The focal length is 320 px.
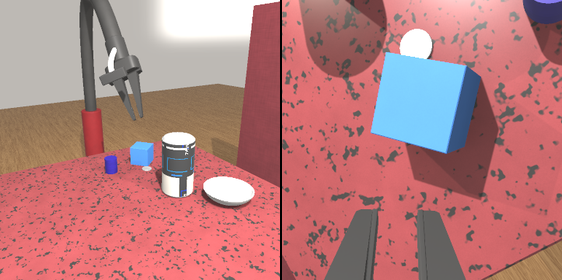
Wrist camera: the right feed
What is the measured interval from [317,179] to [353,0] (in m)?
0.143

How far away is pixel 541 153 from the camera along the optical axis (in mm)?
199

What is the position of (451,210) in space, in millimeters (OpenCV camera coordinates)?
(21, 49, 220)

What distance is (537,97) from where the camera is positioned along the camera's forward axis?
0.647 feet

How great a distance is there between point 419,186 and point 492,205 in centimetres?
5.2

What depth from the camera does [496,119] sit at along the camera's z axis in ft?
0.677

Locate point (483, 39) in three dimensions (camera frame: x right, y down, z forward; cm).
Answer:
(4.0, -6.5, 20.6)

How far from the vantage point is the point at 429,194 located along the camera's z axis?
0.225 meters

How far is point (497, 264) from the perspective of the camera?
0.212 meters

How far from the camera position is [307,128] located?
10.14 inches

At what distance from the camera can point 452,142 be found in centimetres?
17.8

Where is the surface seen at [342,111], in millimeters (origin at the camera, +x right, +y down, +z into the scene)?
(-62, -22, 245)

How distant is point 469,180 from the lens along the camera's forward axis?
0.215 meters

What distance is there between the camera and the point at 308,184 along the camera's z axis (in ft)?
0.856
